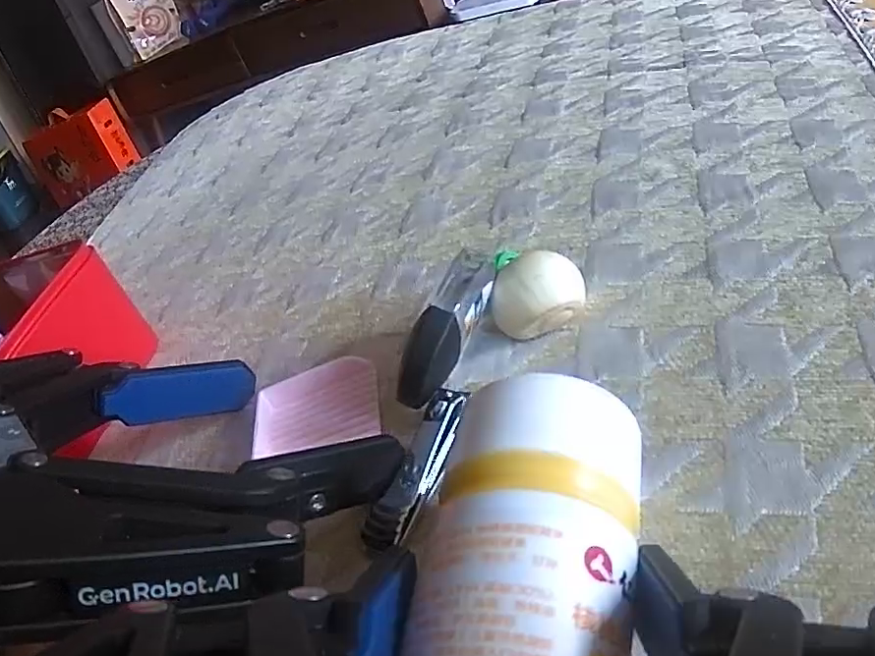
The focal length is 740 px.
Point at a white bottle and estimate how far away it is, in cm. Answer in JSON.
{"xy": [533, 528], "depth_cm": 12.2}
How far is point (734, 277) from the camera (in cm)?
23.3
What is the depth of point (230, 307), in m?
0.315
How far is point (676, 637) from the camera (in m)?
0.101
